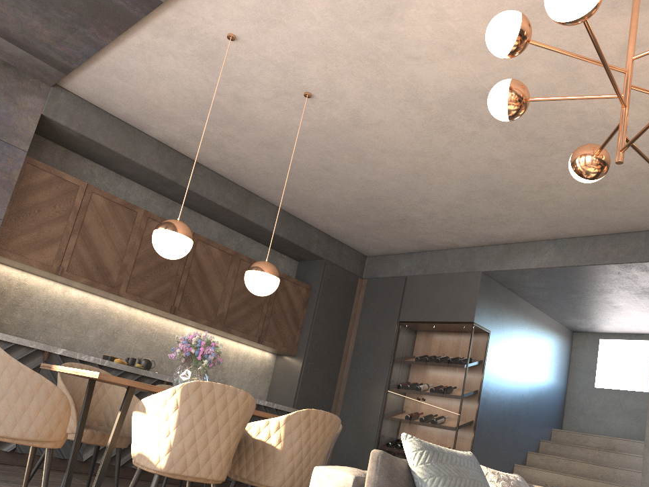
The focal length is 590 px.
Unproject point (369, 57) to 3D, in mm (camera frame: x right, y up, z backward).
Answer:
(284, 1175, -3890)

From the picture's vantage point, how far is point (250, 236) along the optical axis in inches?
273

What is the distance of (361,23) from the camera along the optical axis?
3615 mm

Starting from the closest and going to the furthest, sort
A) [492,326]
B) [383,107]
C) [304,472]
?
[304,472], [383,107], [492,326]

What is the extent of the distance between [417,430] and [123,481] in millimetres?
2971

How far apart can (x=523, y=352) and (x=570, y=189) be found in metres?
2.61

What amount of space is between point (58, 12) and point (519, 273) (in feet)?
15.3

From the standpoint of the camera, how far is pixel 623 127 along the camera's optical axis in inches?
101

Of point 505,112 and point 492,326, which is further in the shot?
point 492,326

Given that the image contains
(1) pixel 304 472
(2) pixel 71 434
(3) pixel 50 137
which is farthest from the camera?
(3) pixel 50 137

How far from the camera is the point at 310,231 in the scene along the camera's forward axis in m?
6.99

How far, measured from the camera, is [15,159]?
4.83 meters

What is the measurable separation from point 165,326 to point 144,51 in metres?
2.84

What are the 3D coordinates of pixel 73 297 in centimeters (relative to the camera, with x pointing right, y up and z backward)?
(-233, -51, -550)

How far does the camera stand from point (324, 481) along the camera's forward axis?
2.38 metres

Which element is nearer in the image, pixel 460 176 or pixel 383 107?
pixel 383 107

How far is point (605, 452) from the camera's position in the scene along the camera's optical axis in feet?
21.2

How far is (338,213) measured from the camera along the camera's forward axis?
648 cm

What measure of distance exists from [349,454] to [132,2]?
5003mm

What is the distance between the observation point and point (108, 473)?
4983 mm

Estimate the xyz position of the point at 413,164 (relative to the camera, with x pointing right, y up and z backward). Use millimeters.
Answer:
(751, 663, -5078)

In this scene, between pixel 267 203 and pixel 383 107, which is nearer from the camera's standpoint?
pixel 383 107

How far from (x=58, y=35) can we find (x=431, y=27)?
104 inches
